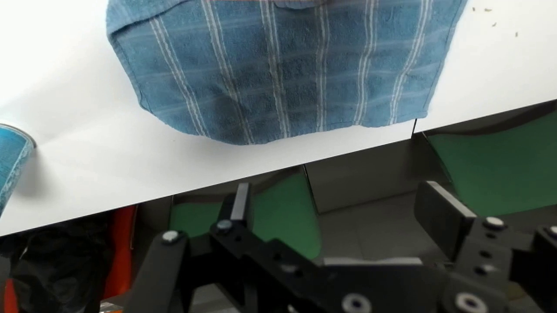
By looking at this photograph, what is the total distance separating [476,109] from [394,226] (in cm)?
95.9

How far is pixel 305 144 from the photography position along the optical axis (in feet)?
1.63

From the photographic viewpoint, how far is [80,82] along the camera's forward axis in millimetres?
351

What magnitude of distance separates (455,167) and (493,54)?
0.52 m

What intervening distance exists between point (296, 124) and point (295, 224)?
0.47 metres

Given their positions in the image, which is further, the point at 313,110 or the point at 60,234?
the point at 60,234

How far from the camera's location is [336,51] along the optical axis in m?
0.36

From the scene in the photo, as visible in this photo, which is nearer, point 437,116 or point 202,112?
point 202,112

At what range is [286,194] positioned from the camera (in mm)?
911

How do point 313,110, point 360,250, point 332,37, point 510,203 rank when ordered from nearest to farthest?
point 332,37, point 313,110, point 510,203, point 360,250

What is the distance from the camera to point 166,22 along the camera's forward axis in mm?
308

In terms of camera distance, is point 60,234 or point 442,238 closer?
point 442,238

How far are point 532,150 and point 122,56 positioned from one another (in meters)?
1.05

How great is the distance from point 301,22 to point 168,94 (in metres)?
0.18

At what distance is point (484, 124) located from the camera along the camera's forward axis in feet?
2.95

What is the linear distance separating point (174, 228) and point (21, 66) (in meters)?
0.68

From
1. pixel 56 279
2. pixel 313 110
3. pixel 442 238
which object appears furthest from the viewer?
pixel 56 279

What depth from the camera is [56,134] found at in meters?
0.41

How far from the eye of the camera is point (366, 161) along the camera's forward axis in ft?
3.69

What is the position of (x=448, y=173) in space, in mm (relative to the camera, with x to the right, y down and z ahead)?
(494, 49, 843)

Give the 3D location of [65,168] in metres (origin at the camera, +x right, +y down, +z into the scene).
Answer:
(-0.320, 0.018, 0.457)

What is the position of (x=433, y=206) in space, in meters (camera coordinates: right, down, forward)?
(0.077, 0.024, 0.145)

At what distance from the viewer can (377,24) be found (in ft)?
1.10
